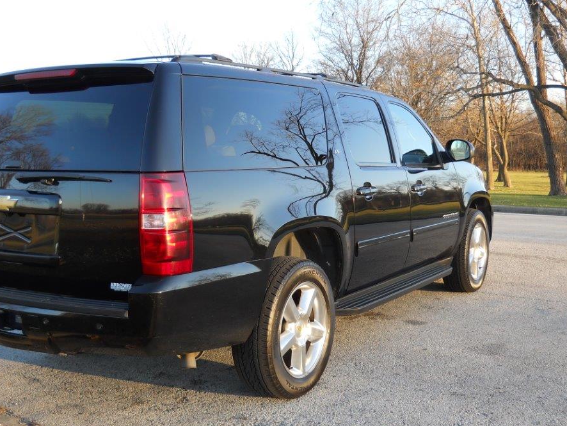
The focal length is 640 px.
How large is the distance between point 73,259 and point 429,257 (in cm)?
347

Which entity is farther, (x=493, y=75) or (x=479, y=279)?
(x=493, y=75)

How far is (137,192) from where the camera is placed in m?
3.05

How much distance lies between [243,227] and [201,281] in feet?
1.32

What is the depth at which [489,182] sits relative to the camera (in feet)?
137

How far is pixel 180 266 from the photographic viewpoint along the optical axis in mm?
3098

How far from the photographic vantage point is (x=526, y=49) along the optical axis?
865 inches

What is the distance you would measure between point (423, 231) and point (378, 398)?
200 cm

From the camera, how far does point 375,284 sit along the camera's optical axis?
195 inches

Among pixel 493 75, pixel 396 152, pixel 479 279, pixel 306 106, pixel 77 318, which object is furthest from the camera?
pixel 493 75

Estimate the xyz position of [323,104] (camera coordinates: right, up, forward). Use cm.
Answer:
(28, 75, 445)

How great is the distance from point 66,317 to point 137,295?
42 cm

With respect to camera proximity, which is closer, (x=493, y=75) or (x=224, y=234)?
(x=224, y=234)

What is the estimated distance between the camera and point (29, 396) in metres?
3.81

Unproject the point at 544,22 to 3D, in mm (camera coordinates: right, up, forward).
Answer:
(7914, 5768, 19584)

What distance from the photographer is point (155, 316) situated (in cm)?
303

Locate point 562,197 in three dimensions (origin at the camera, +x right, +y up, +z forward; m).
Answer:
(9.43, 0.52, 21.81)

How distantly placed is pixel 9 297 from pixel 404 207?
3.01 meters

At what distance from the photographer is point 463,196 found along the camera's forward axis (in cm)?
623

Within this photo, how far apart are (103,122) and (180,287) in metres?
0.94

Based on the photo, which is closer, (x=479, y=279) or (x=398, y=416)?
(x=398, y=416)

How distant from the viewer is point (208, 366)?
14.3 ft

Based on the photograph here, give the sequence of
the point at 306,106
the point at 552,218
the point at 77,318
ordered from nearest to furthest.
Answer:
1. the point at 77,318
2. the point at 306,106
3. the point at 552,218
